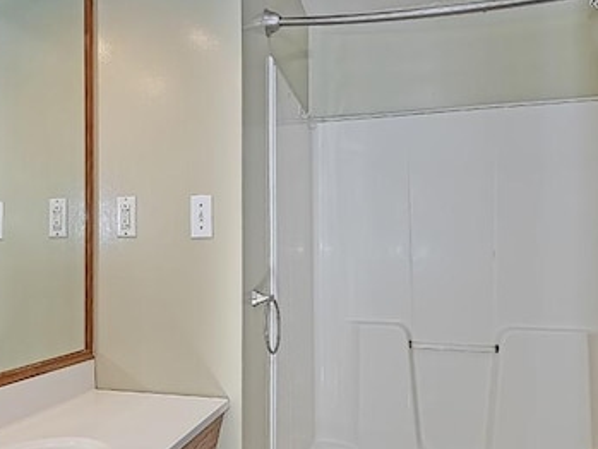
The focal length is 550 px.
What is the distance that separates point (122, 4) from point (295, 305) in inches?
49.6

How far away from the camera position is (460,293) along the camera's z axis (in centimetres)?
256

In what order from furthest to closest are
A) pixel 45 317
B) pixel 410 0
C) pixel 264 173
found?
pixel 410 0, pixel 264 173, pixel 45 317

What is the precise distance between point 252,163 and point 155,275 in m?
0.43

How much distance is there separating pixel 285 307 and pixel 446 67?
135 centimetres

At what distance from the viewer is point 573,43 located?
2.55 metres

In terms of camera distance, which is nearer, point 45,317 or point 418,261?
point 45,317

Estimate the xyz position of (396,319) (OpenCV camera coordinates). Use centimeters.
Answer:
(45, 45, 260)

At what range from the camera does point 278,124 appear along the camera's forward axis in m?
1.98

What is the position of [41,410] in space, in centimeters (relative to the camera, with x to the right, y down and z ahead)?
(-66, 47, 131)

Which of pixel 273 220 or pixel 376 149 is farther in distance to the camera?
pixel 376 149

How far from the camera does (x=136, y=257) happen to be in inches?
61.3

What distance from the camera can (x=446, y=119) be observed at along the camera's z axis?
2.64 metres

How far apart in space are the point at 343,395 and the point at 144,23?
180 cm

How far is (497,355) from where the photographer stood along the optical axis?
8.15ft

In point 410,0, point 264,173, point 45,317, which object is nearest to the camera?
point 45,317

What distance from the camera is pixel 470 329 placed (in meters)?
2.53

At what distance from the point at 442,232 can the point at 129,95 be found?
1.56 m

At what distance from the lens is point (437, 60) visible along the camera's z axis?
2663mm

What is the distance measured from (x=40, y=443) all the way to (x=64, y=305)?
495 millimetres

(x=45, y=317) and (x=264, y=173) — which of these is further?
(x=264, y=173)

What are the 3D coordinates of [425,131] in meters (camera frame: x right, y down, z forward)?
(0.56, -0.41, 2.66)

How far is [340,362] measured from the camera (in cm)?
263
